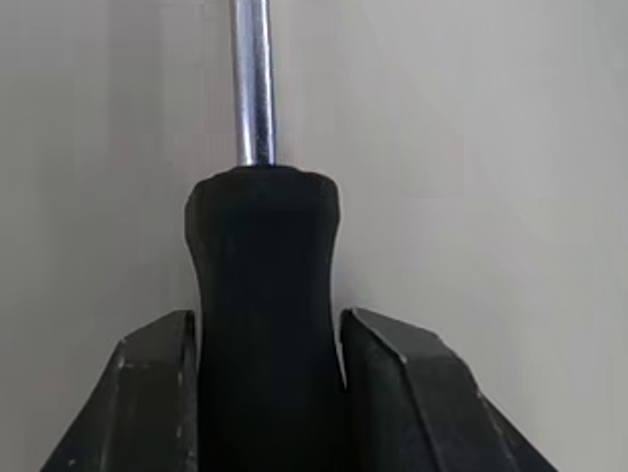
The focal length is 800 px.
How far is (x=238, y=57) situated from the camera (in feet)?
0.359

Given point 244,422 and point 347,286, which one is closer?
point 244,422

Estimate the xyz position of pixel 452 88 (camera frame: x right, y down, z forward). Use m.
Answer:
(0.020, -0.021, 0.122)

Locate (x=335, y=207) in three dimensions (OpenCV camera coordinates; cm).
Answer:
(0.2, -0.3, 9.9)

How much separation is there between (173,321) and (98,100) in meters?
0.034

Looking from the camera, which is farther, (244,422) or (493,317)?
(493,317)

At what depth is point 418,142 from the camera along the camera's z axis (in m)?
0.117

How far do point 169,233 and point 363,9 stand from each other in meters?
0.044

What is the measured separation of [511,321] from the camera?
0.375 feet

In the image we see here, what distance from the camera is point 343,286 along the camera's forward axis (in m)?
0.110

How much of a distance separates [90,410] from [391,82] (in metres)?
0.067

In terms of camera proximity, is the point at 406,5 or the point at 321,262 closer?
the point at 321,262

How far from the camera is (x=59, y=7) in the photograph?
0.356 ft

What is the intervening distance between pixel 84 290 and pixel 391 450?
4.5cm

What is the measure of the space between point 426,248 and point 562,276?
0.069 feet

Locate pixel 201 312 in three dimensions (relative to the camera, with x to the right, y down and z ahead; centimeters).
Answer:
(-1.3, 0.9, 9.4)

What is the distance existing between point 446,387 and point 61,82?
65mm

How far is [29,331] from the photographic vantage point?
3.78 inches

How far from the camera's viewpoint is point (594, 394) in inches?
4.52

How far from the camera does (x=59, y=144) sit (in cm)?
10.4

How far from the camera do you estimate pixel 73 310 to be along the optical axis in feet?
0.322
